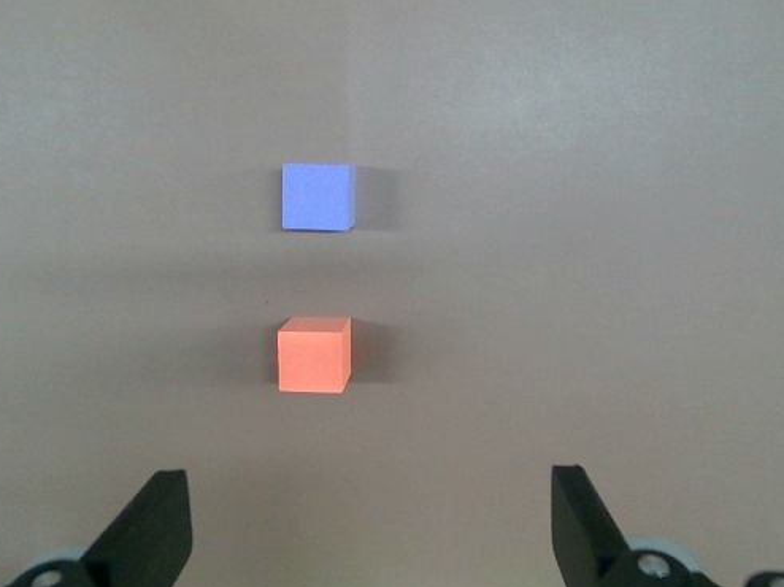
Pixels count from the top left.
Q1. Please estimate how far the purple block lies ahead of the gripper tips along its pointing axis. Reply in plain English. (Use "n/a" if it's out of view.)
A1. It's 16.1 in.

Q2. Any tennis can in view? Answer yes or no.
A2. No

